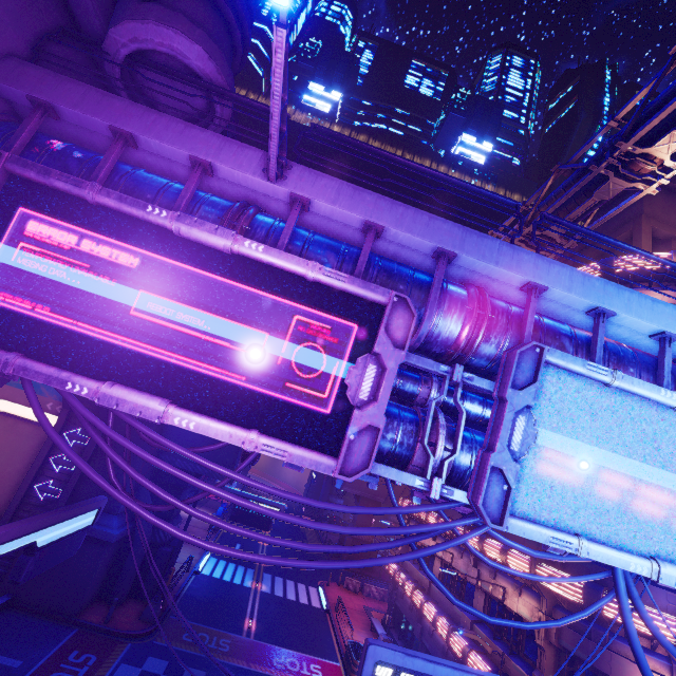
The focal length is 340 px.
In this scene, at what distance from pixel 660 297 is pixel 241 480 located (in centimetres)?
1821

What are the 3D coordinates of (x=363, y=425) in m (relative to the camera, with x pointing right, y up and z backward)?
(0.40, -1.35, -5.23)

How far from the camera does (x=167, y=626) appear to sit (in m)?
18.5

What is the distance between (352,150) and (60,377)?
288 ft

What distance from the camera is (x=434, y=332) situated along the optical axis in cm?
666

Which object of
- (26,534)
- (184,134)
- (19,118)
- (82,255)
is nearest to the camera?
(82,255)

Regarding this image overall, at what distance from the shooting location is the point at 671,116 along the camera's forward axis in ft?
37.8

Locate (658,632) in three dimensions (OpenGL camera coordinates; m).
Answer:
(6.70, -6.15, -7.07)

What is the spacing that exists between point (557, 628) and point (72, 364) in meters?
17.6

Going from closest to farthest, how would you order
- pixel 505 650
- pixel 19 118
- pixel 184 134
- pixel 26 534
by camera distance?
pixel 184 134, pixel 19 118, pixel 26 534, pixel 505 650

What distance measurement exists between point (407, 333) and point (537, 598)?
15269mm

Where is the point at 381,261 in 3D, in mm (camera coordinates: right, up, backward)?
(875, 1529, -6750)

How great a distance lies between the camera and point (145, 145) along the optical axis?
21.1ft

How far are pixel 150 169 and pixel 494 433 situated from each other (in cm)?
853

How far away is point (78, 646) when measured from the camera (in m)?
15.2

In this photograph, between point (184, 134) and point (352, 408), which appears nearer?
point (352, 408)

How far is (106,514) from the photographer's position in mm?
18281

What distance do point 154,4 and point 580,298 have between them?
1007 centimetres

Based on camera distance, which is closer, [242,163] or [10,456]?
[242,163]

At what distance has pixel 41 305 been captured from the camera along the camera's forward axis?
16.8 feet

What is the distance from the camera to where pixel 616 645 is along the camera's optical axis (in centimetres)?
1124

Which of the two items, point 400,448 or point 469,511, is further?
point 469,511

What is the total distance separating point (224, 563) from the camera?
95.7 ft
